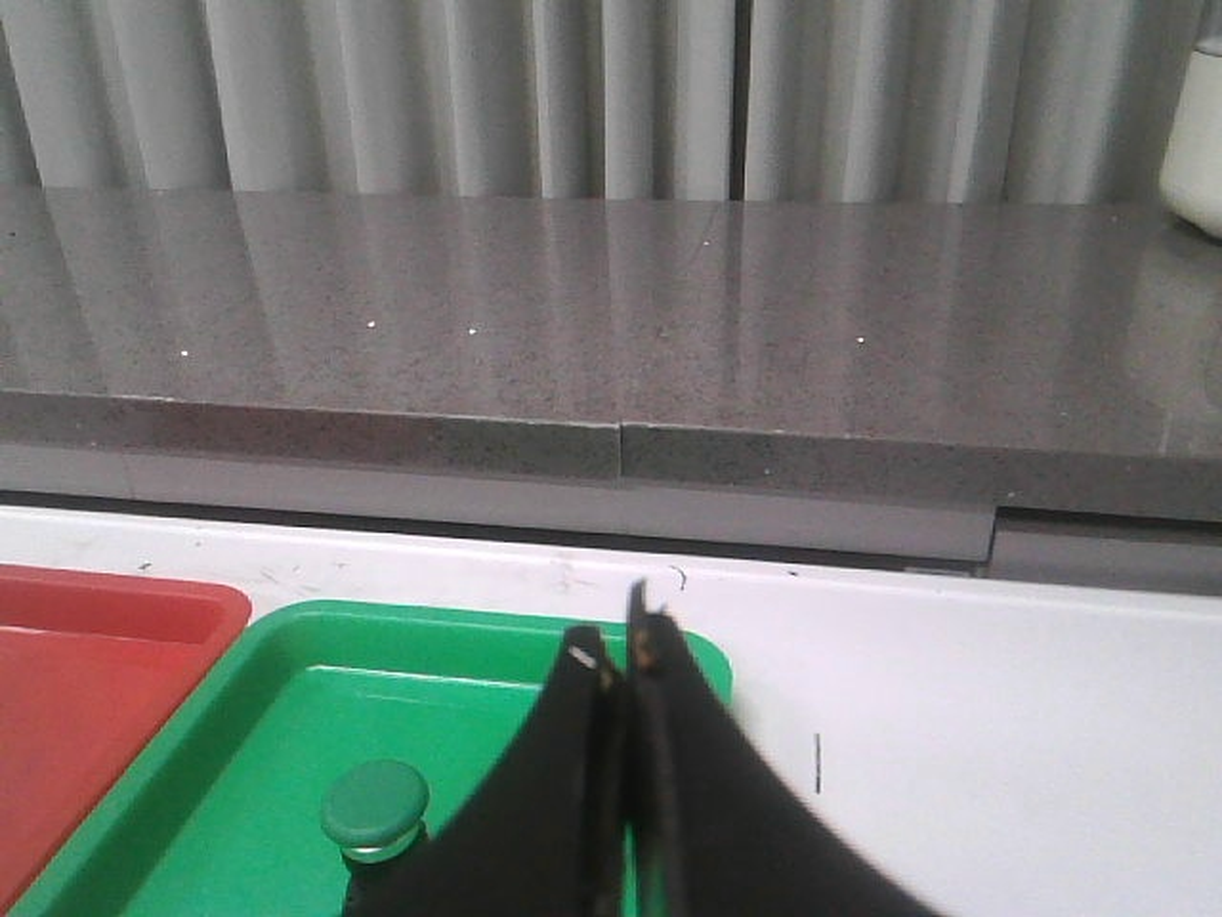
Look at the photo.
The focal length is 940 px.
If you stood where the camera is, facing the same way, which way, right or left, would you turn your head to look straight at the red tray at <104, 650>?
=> Left.
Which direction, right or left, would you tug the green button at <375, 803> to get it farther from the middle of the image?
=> Left.
